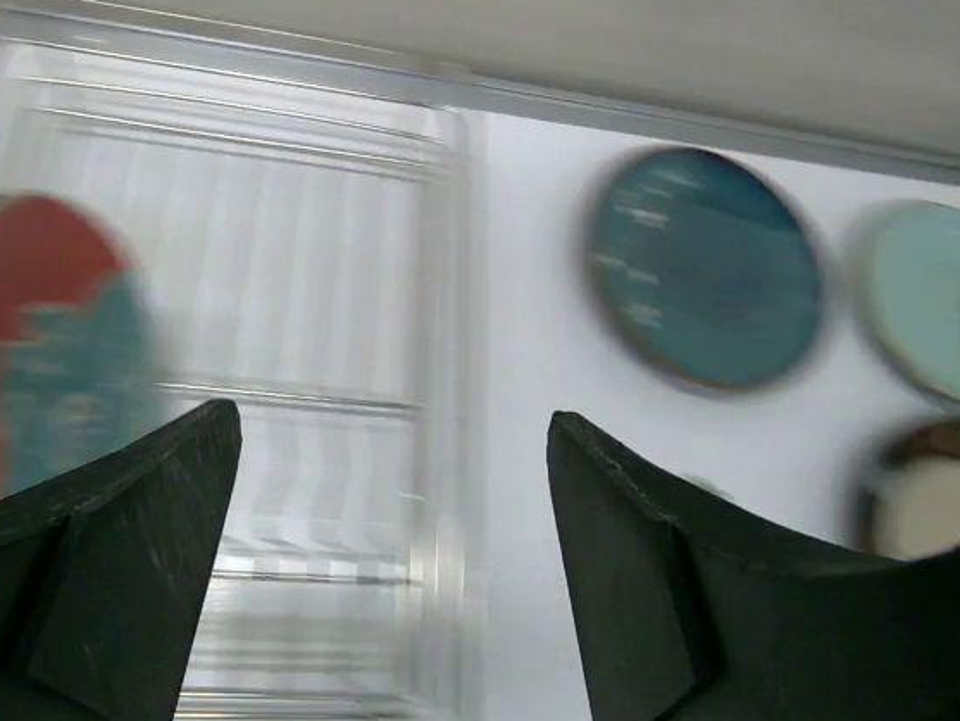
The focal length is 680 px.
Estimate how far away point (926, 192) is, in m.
0.639
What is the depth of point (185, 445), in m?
0.118
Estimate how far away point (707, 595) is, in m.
0.066
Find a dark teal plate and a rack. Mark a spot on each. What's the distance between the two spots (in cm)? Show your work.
Dark teal plate: pixel (705, 276), depth ≈ 53.7 cm
Rack: pixel (281, 183), depth ≈ 50.4 cm
Offset in the image plane ≈ 33.7 cm
Depth offset = 53.7 - 50.4 = 3.3 cm
Straight-line distance = √(offset in the image plane² + depth offset²) = √(33.7² + 3.3²) = 33.9 cm
